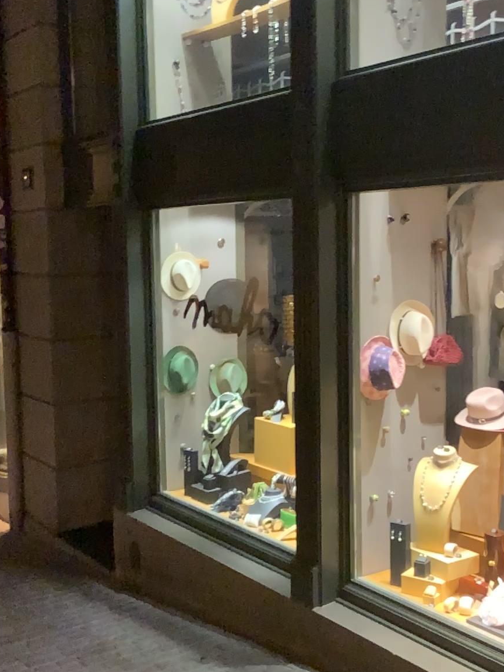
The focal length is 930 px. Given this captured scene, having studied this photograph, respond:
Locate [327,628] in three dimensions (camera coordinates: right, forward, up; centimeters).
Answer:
(34, 416, -131)

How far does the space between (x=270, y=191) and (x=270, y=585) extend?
1.97m

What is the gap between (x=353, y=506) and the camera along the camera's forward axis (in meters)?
4.42

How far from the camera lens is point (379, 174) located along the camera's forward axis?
12.8 feet

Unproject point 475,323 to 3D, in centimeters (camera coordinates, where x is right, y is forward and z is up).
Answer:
(113, 465, 6)

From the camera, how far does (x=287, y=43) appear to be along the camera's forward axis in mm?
4156

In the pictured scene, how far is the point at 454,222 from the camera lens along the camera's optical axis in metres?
4.55

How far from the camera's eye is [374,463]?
14.7ft

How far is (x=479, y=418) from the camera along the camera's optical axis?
14.6 feet

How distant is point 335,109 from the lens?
4.07 m

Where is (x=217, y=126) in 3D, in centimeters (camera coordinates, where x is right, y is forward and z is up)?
(-18, 489, 110)

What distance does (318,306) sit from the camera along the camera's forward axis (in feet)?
13.9

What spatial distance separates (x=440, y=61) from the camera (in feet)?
11.7
